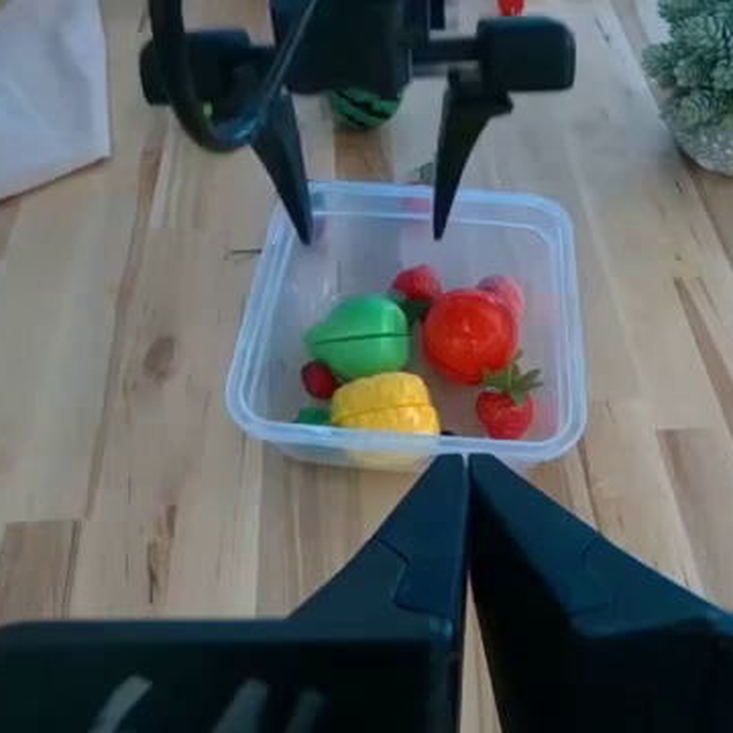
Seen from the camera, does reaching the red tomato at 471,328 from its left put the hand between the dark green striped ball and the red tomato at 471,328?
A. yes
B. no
A.
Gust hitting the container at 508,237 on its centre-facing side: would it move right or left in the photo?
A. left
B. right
B.
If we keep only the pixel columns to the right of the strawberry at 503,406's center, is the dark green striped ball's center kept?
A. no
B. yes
A.
